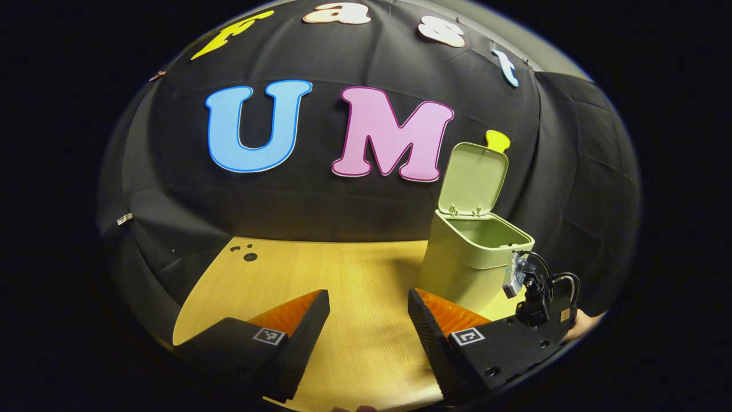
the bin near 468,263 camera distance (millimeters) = 282
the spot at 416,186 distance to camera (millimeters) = 609
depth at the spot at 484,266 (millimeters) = 269
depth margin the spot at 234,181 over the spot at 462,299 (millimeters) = 176
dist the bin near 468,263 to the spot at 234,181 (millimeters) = 698
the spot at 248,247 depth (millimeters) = 612
